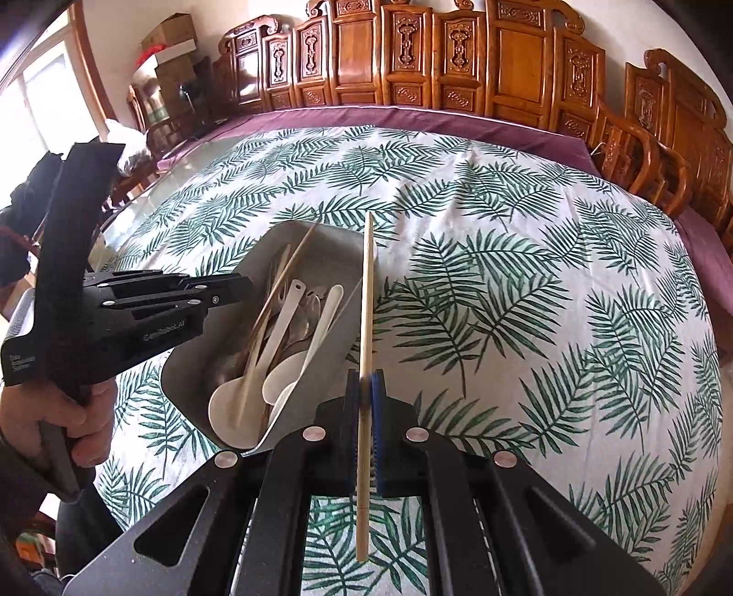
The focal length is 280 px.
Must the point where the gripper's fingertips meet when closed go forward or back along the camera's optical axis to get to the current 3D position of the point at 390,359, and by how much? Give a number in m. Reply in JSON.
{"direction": "forward", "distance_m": 0.105}

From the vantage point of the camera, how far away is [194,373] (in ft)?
0.73

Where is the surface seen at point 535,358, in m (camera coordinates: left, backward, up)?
(-0.150, -0.214, -0.043)

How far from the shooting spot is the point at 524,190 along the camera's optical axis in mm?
351

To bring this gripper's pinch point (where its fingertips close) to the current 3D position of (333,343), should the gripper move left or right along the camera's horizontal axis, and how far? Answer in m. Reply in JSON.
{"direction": "left", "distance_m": 0.024}

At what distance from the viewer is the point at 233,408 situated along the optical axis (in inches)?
7.64

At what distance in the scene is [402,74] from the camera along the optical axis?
34.09 inches

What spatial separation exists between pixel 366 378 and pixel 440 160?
16.77 inches

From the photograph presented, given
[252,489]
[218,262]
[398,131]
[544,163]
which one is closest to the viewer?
[252,489]

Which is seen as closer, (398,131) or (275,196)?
(275,196)

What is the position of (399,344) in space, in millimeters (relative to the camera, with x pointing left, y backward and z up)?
(-30, -241, -30)

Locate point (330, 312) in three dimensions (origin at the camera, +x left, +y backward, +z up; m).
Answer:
(0.031, -0.255, -0.002)

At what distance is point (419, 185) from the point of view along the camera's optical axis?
1.231ft

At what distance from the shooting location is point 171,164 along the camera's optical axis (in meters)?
1.06

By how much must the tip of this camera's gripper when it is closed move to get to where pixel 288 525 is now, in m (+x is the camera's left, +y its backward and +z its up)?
(0.017, 0.083, -0.010)

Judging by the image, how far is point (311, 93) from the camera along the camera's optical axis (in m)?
1.08

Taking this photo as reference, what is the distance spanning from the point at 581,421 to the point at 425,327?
16.9cm

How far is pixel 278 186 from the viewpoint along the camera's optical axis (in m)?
0.43

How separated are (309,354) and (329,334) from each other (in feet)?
0.14

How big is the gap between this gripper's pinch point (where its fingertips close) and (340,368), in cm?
10.7

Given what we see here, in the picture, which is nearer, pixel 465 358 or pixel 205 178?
pixel 465 358

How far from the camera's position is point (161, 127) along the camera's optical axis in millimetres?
1075

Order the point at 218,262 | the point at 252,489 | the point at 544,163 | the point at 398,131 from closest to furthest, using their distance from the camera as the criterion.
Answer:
the point at 252,489
the point at 218,262
the point at 544,163
the point at 398,131

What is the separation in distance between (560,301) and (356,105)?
4.009 feet

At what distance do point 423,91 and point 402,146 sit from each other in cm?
75.9

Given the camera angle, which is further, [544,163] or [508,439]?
[544,163]

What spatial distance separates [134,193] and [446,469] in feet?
6.39
